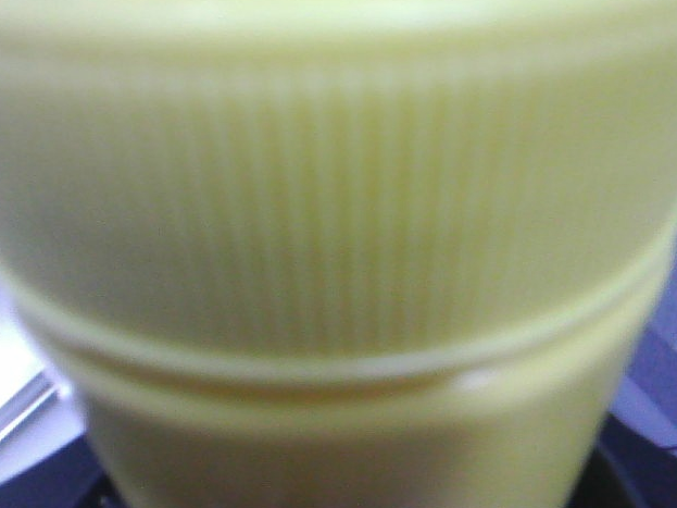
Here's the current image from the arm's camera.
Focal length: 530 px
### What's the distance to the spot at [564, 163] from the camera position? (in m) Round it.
~0.13m.

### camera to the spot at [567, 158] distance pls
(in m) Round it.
~0.13m.

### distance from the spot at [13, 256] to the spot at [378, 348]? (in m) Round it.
~0.07m.

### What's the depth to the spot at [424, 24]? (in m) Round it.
~0.12m.

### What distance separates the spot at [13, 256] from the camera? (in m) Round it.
~0.09m.

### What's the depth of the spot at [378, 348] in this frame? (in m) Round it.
~0.12m.

